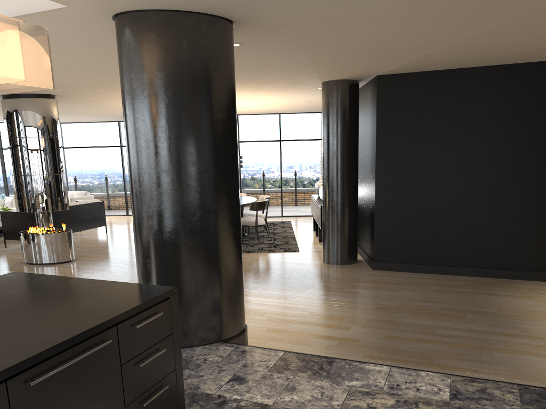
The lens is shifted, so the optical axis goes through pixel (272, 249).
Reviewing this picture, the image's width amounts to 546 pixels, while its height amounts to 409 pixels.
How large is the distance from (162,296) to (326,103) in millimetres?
5330

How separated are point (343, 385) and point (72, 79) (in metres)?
5.25

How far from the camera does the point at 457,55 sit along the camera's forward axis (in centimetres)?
518

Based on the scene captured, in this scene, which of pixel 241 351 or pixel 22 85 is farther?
pixel 241 351

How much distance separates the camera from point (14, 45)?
6.19 ft

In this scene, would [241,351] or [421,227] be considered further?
[421,227]

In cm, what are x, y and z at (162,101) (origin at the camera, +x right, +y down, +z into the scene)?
(-79, -107, 340)

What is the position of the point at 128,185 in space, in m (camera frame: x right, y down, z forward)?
(-4.28, -1.89, 13.92)

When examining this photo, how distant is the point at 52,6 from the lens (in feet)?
10.5

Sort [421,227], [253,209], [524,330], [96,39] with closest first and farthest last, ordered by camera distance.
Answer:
[96,39] → [524,330] → [421,227] → [253,209]

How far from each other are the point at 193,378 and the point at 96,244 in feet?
23.4

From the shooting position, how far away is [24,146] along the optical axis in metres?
7.45

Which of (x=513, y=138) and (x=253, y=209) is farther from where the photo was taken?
(x=253, y=209)

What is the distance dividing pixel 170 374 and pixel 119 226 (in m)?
10.1

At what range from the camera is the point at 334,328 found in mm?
4711

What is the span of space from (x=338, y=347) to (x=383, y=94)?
12.5 feet

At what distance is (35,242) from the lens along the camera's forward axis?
7.77m

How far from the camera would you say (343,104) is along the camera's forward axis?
680 cm

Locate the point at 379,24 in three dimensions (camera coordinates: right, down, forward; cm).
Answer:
(87, -183, 383)

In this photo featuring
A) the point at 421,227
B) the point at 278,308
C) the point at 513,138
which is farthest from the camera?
the point at 421,227

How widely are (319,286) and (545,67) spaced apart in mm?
3816

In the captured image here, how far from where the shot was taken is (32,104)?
7.33 m

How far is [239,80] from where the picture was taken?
653 centimetres
